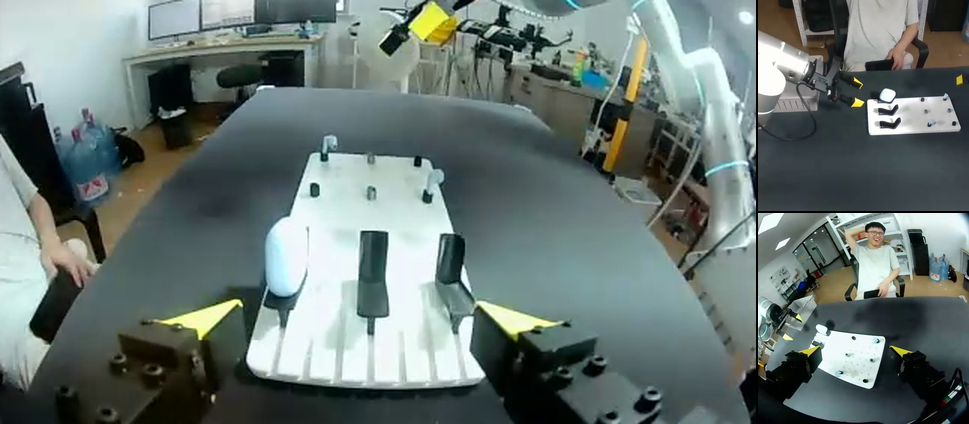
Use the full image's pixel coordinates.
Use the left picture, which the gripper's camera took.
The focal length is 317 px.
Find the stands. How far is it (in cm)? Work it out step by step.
Pixel: (374, 271)
Endpoints: (374, 231), (374, 334)
Span in the image = 334 − 231 = 103 px
Real span ≈ 7.3 cm
Depth = focal length × real span / span in the image = 317 × 7.3 / 103 = 22.5 cm
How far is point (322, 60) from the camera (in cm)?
246.2
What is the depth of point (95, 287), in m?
0.205
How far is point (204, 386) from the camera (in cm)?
7.0
